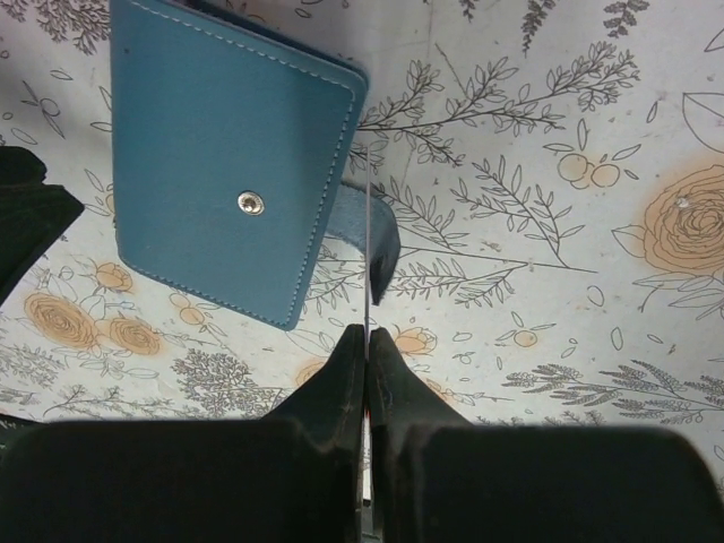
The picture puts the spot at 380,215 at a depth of 17.3 cm.
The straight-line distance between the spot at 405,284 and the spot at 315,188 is 6.2 cm.
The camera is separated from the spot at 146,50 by 13.7 cm.
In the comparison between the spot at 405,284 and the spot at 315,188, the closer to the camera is the spot at 315,188.
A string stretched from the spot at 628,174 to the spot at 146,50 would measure 14.7 cm.
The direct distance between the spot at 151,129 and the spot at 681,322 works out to 19.9 cm.
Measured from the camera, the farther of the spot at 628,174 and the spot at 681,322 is the spot at 681,322.
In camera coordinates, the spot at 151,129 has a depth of 15.4 cm.
